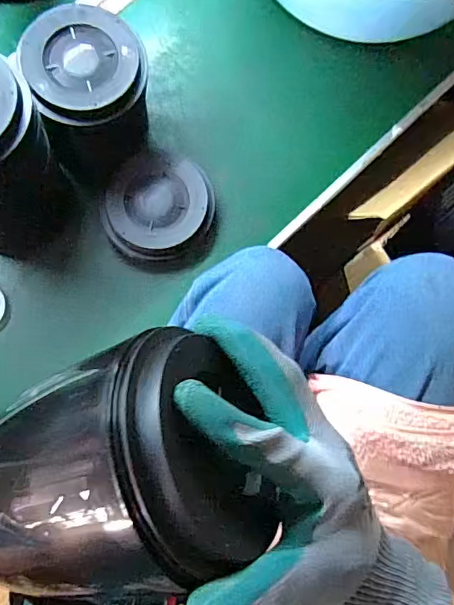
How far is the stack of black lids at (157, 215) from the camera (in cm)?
52.7
